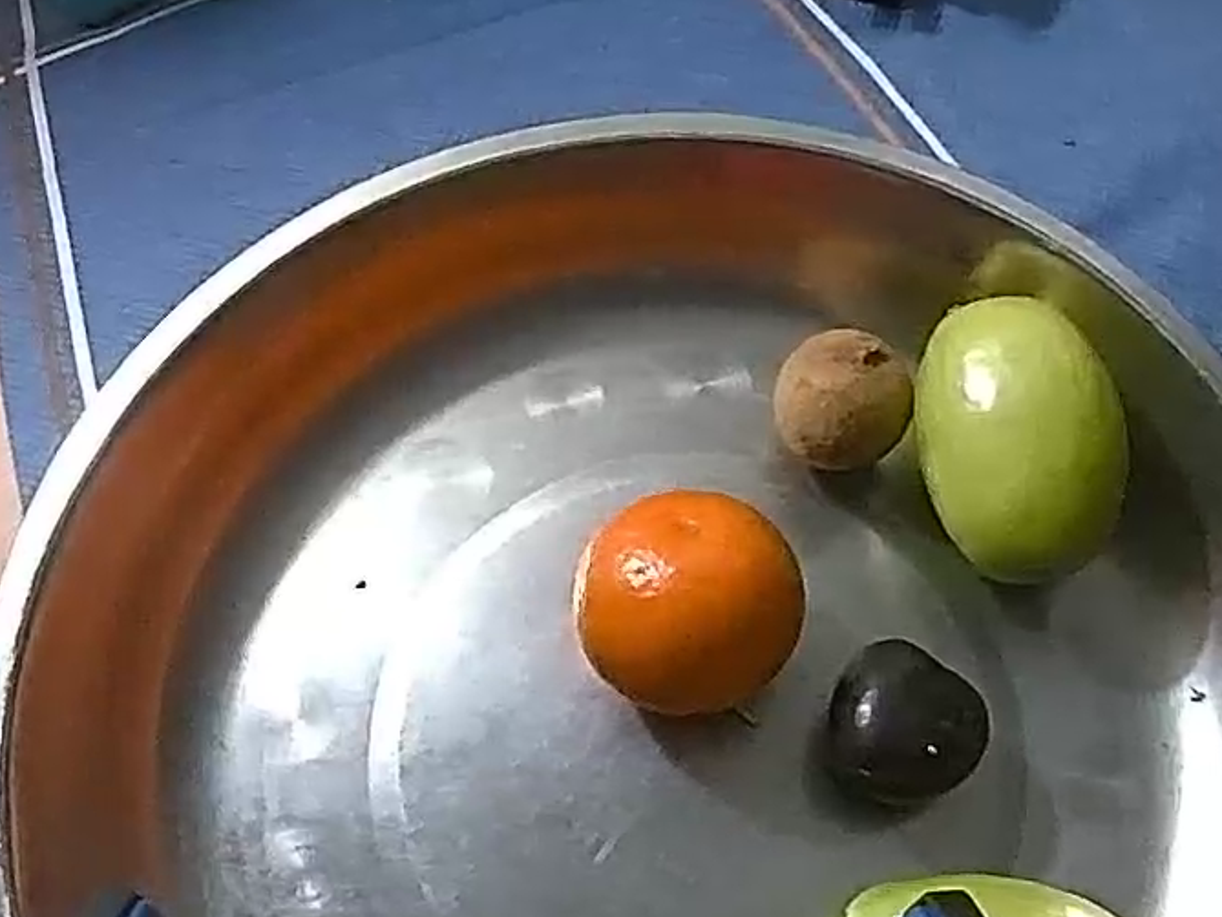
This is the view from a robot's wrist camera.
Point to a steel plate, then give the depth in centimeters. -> (201, 453), 20 cm
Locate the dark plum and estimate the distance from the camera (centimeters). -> (905, 722), 17 cm
